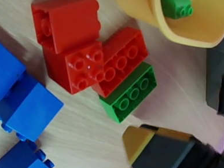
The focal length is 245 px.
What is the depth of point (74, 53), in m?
0.17
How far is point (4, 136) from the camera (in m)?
0.20
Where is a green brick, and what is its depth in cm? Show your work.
Location: (128, 92)
Opposite edges: (106, 112), (154, 74)
Apparent span = √((154 - 106)² + (112 - 74)²) = 61 px
Physical span ≈ 6.7 cm
Depth = focal length × physical span / apparent span = 245 × 6.7 / 61 = 26.9 cm
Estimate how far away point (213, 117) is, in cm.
52.5
